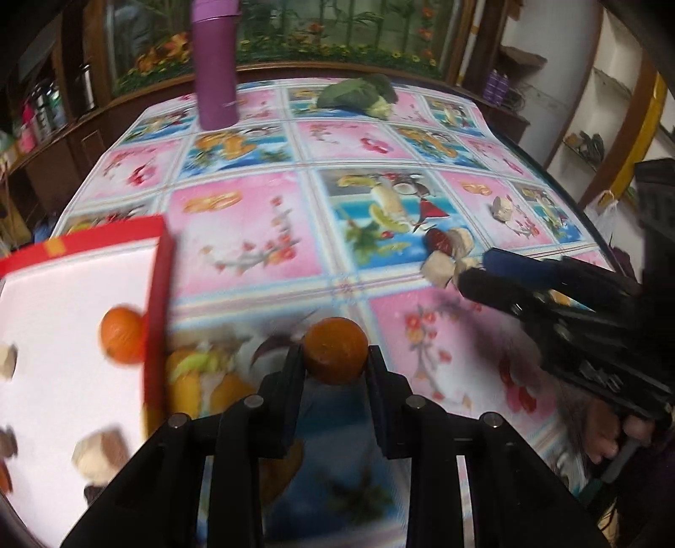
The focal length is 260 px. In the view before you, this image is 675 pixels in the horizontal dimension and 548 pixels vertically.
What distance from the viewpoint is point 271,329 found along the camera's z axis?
13.8 cm

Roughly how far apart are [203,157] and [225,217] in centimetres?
12.0

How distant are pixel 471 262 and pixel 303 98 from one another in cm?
39.6

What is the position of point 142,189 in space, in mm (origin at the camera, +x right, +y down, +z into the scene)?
(-197, -99, 200)

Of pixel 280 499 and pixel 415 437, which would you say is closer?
pixel 415 437

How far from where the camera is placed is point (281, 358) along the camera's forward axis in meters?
0.129

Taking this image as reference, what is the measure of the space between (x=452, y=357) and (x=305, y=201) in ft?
0.516

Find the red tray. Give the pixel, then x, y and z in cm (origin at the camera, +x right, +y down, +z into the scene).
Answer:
(158, 295), at (-9.8, 0.6, 12.1)

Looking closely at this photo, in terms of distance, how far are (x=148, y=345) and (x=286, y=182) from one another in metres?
0.174

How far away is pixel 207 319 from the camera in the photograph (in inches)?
5.34

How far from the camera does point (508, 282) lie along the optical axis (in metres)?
0.101

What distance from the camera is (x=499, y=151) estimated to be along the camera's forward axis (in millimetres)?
376

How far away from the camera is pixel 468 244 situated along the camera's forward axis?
0.172 metres

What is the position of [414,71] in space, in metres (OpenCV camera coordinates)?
(0.398, -1.073, 0.930)

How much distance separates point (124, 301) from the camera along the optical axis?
0.412 feet

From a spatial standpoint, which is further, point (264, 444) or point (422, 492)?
point (264, 444)

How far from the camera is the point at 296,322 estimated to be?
0.464 ft

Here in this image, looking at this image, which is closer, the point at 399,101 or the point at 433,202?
the point at 433,202
